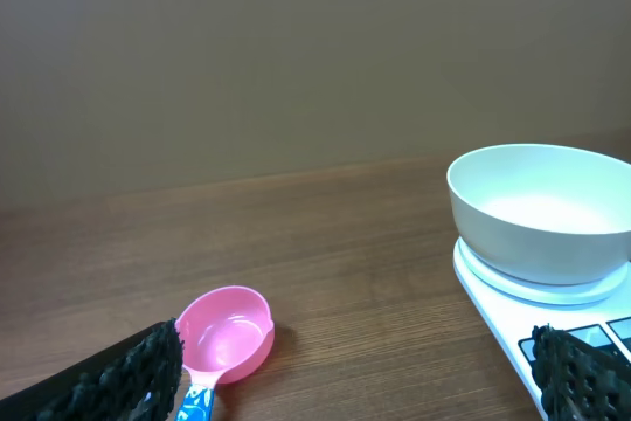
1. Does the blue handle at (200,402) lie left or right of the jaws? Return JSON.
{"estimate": "left"}
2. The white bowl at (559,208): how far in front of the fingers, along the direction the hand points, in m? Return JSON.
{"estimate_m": 0.270}
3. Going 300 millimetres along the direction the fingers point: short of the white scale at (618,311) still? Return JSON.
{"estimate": false}
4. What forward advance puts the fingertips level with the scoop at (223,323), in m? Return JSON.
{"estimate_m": 0.171}
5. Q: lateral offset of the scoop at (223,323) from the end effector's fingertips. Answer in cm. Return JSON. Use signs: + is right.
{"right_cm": -11.9}
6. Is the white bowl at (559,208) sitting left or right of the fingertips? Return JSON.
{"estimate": "right"}
